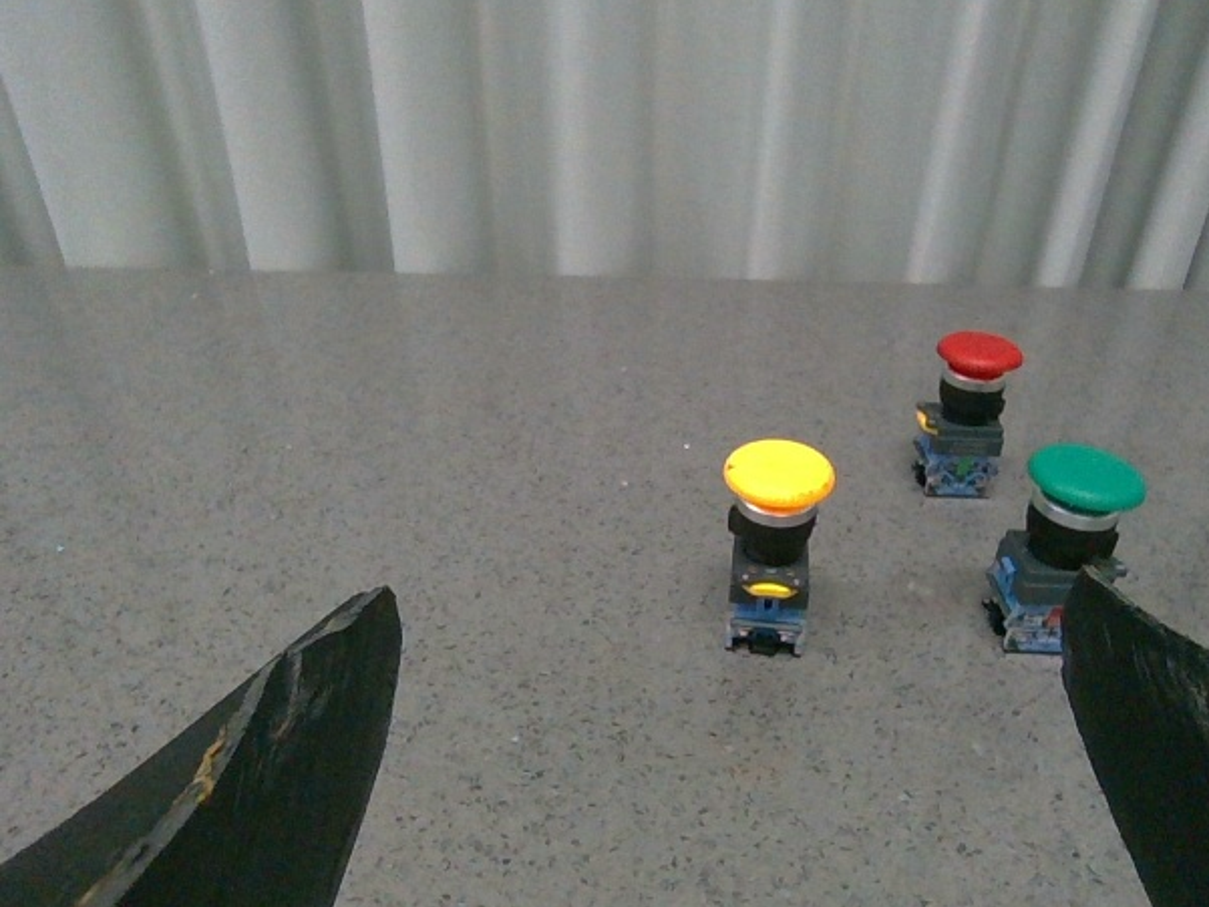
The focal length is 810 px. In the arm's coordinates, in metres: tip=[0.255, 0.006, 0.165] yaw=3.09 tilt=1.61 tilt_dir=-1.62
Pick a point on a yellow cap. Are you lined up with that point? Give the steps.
Yellow cap: at (775, 475)
Spot straight below the gripper: below the image
Offset right in the image ≈ 0.038 m
Offset up in the image ≈ 0.161 m
Image right, in the arm's axes = (cos(yaw), sin(yaw)) = (cos(3.09), sin(3.09)) = (-0.999, 0.052)
Image up, in the arm's axes = (-sin(yaw), cos(yaw)) = (-0.052, -0.999)
Move = offset right × image right + offset up × image up = 0.038 × (-0.999, 0.052) + 0.161 × (-0.052, -0.999) = (-0.046, -0.159) m
Goal = tip + move = (0.255, 0.006) + (-0.046, -0.159) = (0.209, -0.153) m
Length of the move = √((-0.046)² + (-0.159)²) = 0.166 m
Lined up (within 0.02 m)? 0.166 ≥ 0.02, so no
